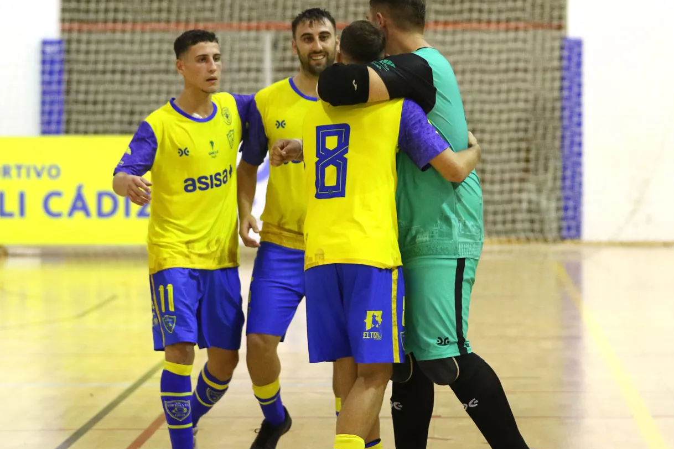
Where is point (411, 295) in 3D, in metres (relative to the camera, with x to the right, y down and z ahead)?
(0.26, 0.25, 7.41)

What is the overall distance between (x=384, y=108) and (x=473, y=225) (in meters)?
0.60

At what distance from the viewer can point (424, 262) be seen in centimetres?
736

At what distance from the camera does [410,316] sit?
739 cm

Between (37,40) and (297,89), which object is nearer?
(297,89)

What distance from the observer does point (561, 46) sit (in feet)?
108

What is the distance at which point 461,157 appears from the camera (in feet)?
23.9

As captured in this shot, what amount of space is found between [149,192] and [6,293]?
44.1 feet

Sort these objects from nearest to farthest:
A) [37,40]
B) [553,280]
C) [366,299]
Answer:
[366,299] → [553,280] → [37,40]

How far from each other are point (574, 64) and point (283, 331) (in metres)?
24.5

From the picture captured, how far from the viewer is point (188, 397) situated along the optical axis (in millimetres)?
8482

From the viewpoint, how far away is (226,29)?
34.1 m

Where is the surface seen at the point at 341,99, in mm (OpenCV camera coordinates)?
(14, -420, 7096)

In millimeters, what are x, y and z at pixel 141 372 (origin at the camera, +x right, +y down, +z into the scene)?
(-1231, 934, 13309)

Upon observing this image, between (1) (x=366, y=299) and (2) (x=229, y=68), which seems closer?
(1) (x=366, y=299)

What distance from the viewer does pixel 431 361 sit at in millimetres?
7315

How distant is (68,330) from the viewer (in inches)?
659

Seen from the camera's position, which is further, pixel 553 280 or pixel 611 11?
pixel 611 11

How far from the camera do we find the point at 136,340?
51.7ft

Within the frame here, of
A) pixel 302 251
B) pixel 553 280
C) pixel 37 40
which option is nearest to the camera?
pixel 302 251

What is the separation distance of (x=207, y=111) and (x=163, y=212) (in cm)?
50

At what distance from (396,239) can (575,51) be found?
25.6 metres

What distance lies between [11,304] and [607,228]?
15324 mm
